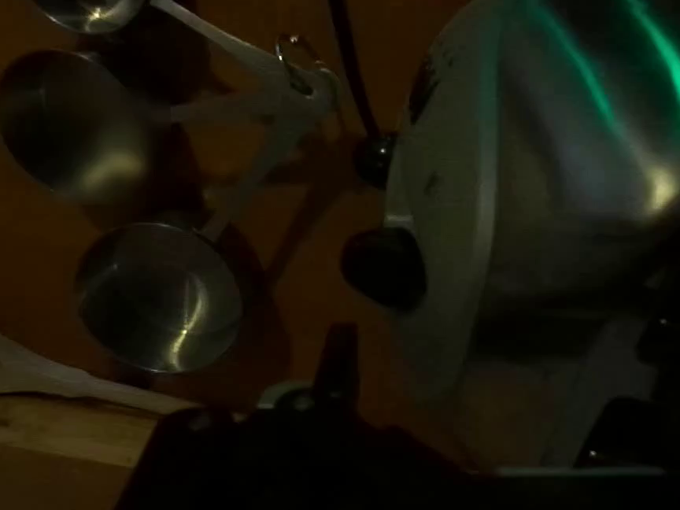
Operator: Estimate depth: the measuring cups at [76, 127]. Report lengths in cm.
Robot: That's 31.4 cm.
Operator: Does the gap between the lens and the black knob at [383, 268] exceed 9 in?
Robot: No.
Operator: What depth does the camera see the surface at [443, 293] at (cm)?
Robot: About 14.4 cm.
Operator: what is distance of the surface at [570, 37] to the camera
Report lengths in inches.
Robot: It's 4.9 in away.
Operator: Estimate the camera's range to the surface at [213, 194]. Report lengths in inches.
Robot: Around 13.1 in.
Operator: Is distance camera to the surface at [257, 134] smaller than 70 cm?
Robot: Yes.
